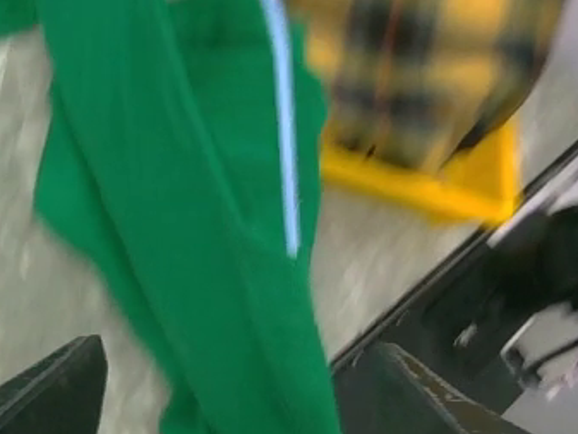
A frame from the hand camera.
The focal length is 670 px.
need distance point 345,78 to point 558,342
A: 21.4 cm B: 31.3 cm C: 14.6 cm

B: 31.3 cm

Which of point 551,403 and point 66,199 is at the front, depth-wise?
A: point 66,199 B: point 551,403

A: point 66,199

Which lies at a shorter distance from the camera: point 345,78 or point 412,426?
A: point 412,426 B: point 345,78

A: point 412,426

